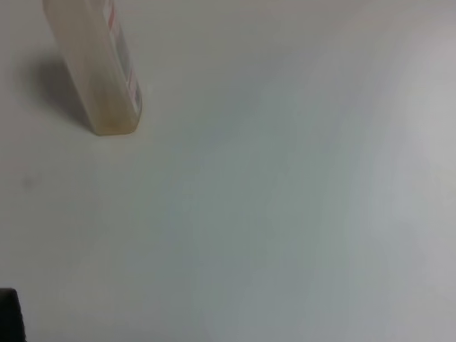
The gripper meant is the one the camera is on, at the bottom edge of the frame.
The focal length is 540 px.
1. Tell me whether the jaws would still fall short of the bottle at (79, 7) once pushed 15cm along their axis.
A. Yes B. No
A. Yes
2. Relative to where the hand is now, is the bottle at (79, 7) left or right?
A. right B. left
B. left
